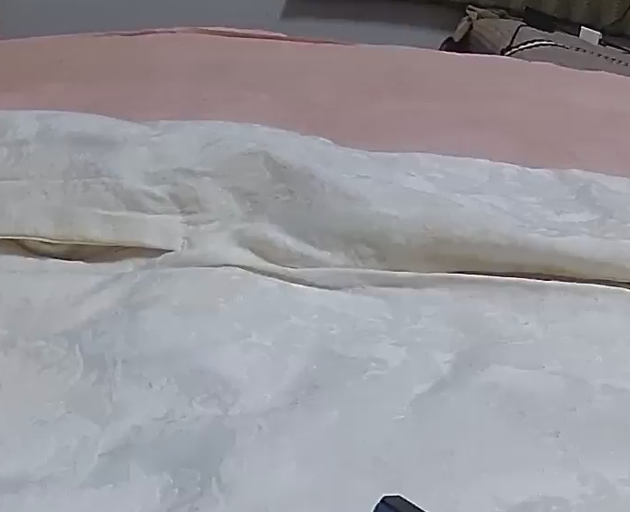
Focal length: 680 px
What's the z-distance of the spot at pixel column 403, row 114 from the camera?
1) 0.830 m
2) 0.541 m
2
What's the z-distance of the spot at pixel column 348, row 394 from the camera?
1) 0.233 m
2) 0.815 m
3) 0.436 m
1
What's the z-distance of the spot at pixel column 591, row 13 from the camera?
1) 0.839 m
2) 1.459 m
2
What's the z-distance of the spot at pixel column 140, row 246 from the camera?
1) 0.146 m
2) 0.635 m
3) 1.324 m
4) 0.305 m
4
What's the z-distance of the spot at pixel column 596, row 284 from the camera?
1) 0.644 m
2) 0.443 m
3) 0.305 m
3
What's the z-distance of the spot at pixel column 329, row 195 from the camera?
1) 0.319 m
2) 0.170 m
1
